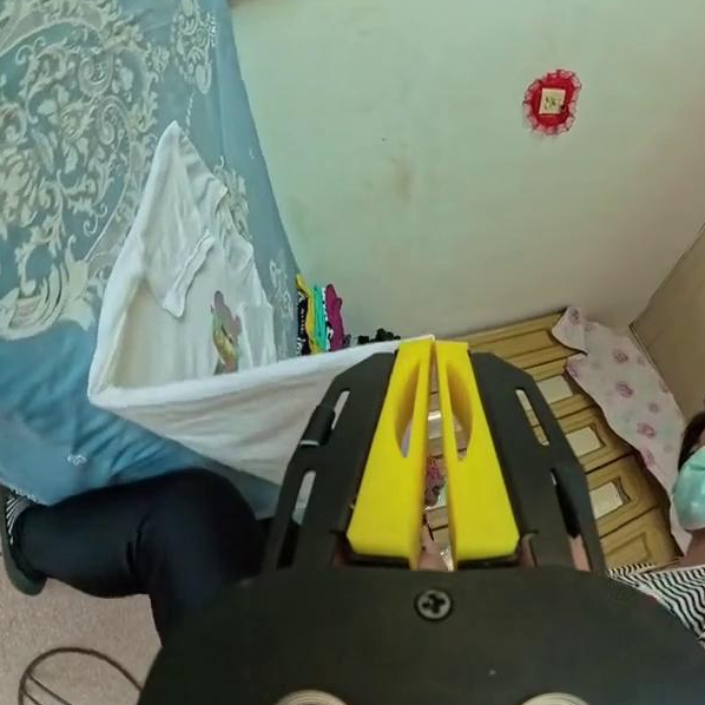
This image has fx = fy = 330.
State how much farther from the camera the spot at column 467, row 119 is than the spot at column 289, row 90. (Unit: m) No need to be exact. 0.12 m
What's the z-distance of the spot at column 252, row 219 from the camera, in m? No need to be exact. 0.81 m
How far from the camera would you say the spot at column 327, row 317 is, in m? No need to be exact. 1.16 m
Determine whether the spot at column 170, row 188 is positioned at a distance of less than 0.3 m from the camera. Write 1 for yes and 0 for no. 0
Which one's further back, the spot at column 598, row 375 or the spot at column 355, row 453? The spot at column 598, row 375
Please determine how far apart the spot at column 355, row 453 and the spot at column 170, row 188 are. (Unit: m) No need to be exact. 0.48 m
